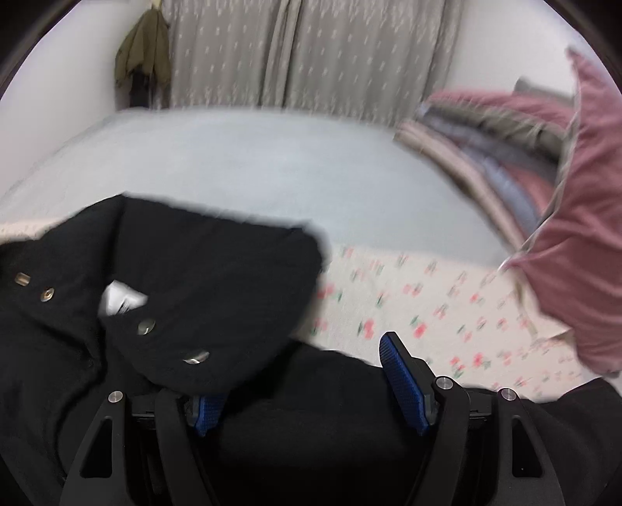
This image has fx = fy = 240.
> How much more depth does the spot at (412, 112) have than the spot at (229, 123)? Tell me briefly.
Roughly 1026 millimeters.
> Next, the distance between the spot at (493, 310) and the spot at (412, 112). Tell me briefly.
2015 millimeters
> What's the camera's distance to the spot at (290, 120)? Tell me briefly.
About 571 millimeters from the camera.
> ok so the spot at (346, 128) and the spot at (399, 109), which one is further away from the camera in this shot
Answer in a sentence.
It would be the spot at (399, 109).
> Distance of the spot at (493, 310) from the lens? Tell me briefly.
About 165 millimeters.
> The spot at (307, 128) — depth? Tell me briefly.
Close to 524 millimeters.
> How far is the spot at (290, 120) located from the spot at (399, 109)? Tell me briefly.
About 1495 millimeters apart.
